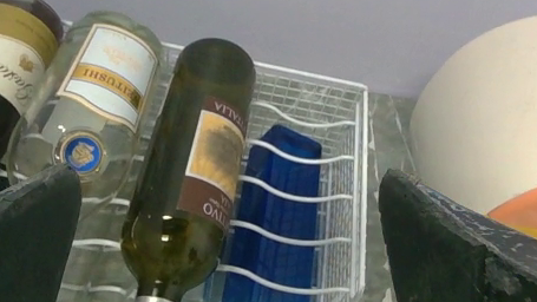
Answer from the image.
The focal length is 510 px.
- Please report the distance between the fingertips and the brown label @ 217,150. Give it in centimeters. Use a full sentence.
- The straight-line distance between the gripper tips and the brown label @ 217,150 is 22.8 centimeters.
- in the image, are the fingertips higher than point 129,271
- Yes.
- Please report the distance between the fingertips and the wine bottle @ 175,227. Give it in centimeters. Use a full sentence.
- The straight-line distance between the gripper tips and the wine bottle @ 175,227 is 20.2 centimeters.
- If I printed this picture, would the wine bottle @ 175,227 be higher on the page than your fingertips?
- No.
